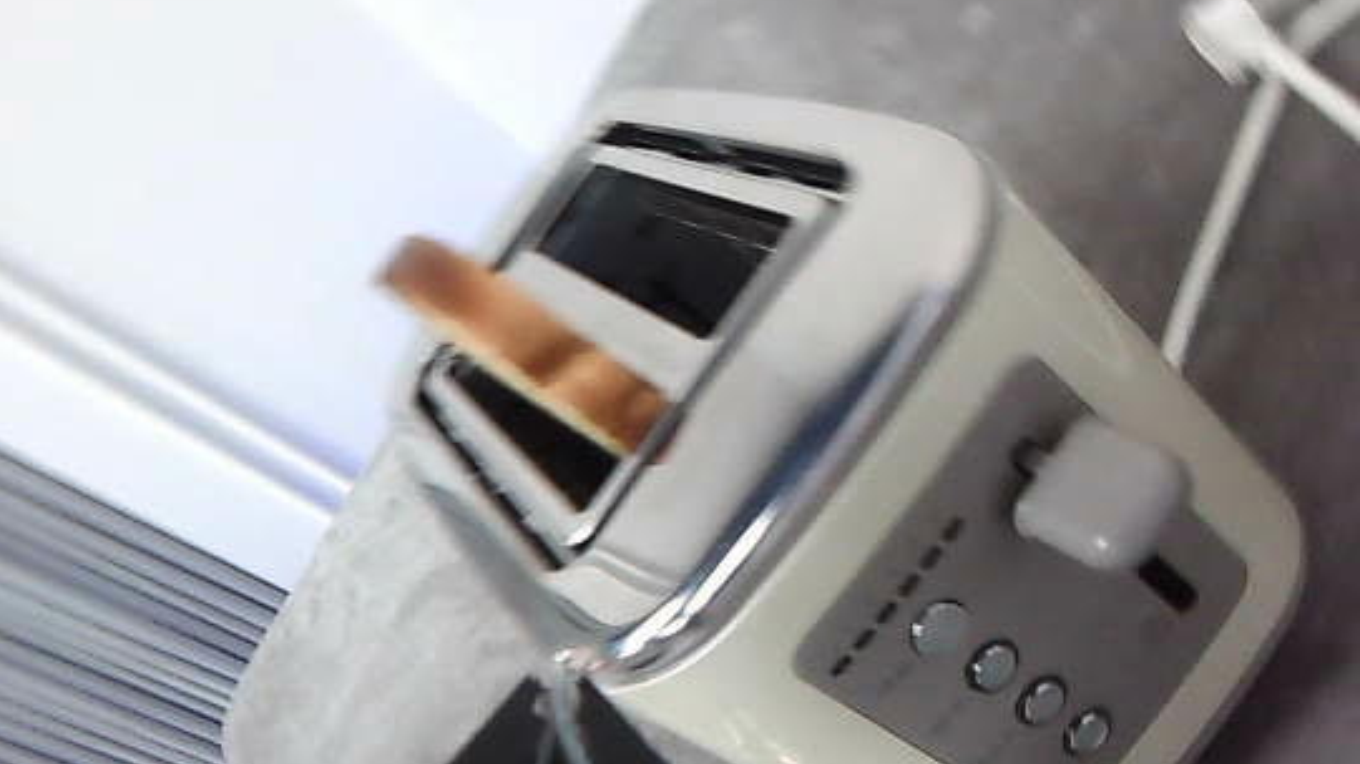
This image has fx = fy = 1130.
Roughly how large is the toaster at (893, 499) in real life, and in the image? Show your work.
Real size ≈ 28.2 cm
Opposite edges: (507, 219), (1213, 731)
Size in pixels = sqrt((1213 - 507)^2 + (731 - 219)^2) = 872 px
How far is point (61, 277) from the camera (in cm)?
124.6
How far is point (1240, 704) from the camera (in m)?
0.320
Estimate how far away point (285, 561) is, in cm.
149.3
